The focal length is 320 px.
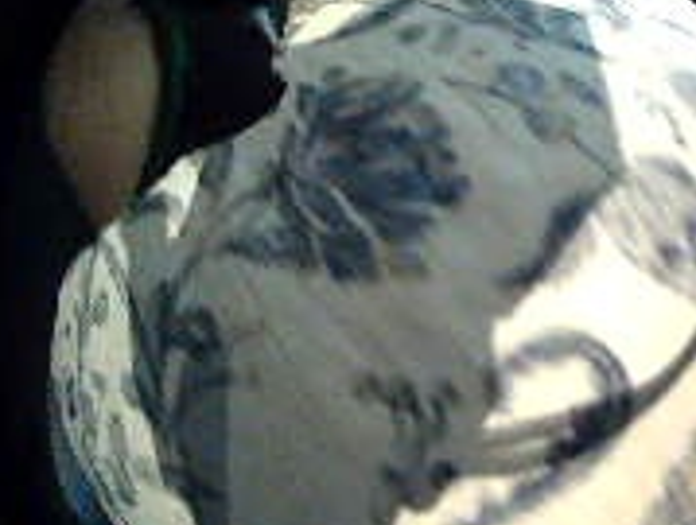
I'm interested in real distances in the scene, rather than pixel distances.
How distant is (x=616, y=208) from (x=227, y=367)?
13.3 cm

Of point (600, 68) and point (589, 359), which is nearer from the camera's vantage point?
point (589, 359)

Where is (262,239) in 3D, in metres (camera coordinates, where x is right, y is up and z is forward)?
(-0.029, 0.007, 0.107)

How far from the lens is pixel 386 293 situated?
0.285 ft

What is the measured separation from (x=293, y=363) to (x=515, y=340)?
62 mm

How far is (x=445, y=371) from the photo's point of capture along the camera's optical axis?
0.249 ft

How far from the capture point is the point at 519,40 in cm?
10.5

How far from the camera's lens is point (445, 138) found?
0.10m

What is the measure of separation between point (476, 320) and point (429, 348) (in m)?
0.01

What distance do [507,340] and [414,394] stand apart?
0.03 metres

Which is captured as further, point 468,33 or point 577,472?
point 468,33

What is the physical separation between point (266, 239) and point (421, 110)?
2.70 inches

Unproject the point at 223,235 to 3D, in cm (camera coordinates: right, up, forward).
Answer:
(-4.6, 0.9, 11.3)

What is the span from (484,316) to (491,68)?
98 millimetres

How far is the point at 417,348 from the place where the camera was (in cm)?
8.0

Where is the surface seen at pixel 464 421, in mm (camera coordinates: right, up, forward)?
(26, -41, 70)

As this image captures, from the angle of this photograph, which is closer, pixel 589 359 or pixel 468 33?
pixel 589 359

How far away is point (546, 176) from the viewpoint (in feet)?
0.27

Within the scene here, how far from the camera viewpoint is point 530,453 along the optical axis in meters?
0.06

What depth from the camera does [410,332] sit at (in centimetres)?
8.2

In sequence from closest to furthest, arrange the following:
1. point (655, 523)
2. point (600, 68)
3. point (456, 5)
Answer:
point (655, 523)
point (600, 68)
point (456, 5)

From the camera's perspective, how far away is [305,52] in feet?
0.45

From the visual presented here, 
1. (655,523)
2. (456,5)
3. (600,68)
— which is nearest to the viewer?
(655,523)
